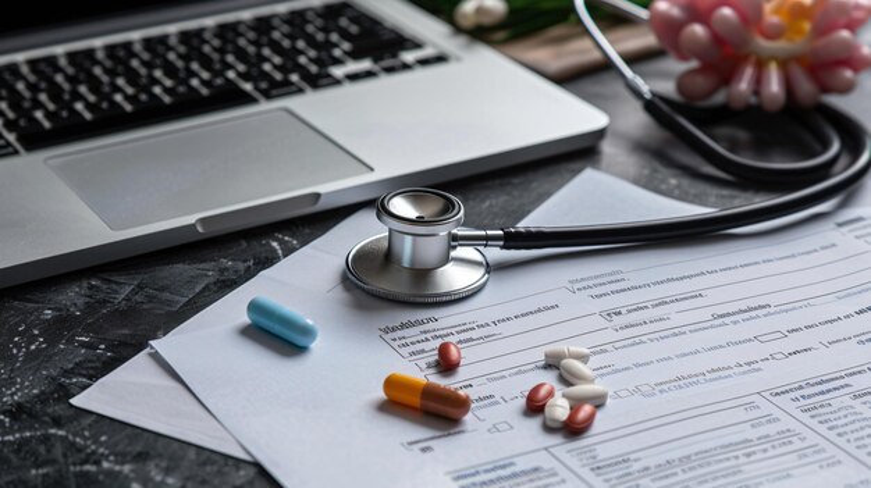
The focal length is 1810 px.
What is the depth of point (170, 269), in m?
0.584
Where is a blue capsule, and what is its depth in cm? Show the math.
Pixel: (281, 321)
Endpoints: (248, 303), (316, 338)
Size in the image = √((316 − 248)² + (338 − 303)²) = 76 px
Real size ≈ 2.3 cm
Distance = focal length × real size / size in the image = 1810 × 2.3 / 76 = 54.8 cm
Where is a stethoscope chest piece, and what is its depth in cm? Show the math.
Pixel: (418, 250)
Endpoints: (355, 246), (486, 259)
Size in the image = √((486 − 355)² + (259 − 246)²) = 132 px
Real size ≈ 4.2 cm
Distance = focal length × real size / size in the image = 1810 × 4.2 / 132 = 57.6 cm
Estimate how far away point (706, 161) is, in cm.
67.8
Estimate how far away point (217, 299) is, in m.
0.568
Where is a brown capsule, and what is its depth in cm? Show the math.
Pixel: (426, 396)
Endpoints: (384, 383), (470, 408)
Size in the image = √((470 − 384)² + (408 − 383)²) = 90 px
Real size ≈ 2.5 cm
Distance = focal length × real size / size in the image = 1810 × 2.5 / 90 = 50.3 cm
